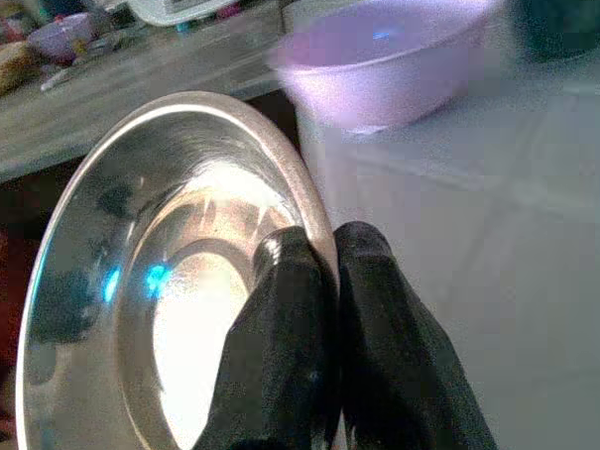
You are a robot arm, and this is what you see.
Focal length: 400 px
<question>Tell me the distance from the viewpoint to the spot at column 44, row 168. (in inches)</question>
<answer>18.4</answer>
<question>Depth check: which is nearer the camera, the spot at column 334, row 189 or the spot at column 68, row 265?</question>
<answer>spot at column 68, row 265</answer>
<question>Need depth of the spot at column 375, row 214 from the camera. (in inches)</question>
<answer>7.9</answer>
<question>Give me the range from the camera to the spot at column 424, row 139. (in inches)</question>
<answer>9.1</answer>
